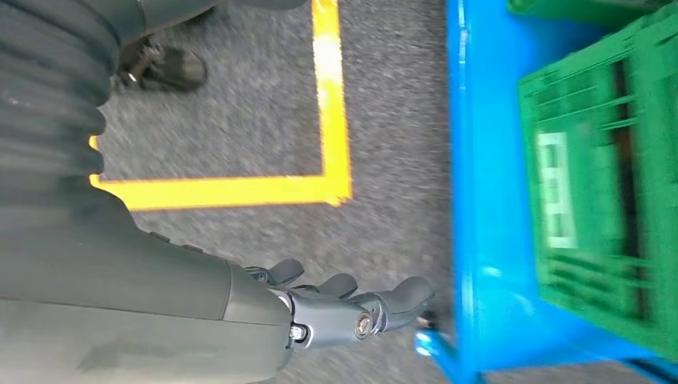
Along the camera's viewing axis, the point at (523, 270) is 44.3 centimetres out.
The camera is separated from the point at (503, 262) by 44.2 centimetres.
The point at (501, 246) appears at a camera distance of 44.3 centimetres.
